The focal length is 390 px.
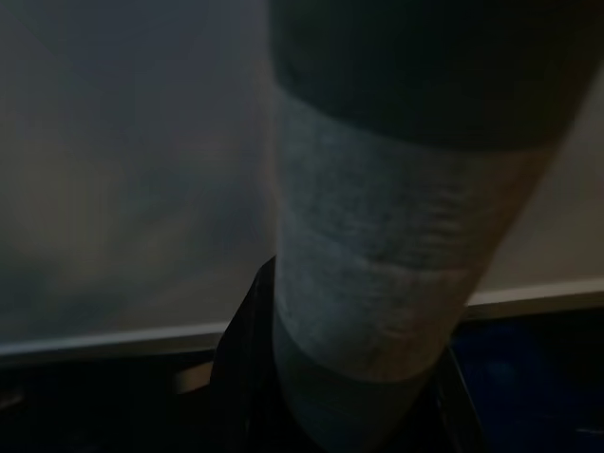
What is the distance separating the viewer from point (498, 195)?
0.045 m

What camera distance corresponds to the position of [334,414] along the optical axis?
0.202 ft

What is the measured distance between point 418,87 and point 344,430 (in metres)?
0.053

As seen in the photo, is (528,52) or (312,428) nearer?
(528,52)

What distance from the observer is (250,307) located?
0.074 metres

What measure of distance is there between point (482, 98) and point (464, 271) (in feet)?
0.072

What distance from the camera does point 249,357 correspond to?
0.064 m

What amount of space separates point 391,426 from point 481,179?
45 millimetres

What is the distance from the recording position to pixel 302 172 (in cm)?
5.1

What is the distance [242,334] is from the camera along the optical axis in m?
0.068

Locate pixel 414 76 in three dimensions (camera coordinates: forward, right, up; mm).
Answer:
(41, 12, 16)

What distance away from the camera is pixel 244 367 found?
63 millimetres

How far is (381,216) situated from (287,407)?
3.7 cm

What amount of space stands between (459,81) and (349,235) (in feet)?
0.072

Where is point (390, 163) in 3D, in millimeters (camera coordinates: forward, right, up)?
(45, 10, 7)

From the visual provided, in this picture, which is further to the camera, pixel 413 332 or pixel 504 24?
pixel 413 332

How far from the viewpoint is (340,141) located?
45 millimetres

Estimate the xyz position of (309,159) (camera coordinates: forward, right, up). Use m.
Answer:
(0.050, 0.001, 0.009)

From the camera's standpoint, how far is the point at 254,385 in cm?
6.1
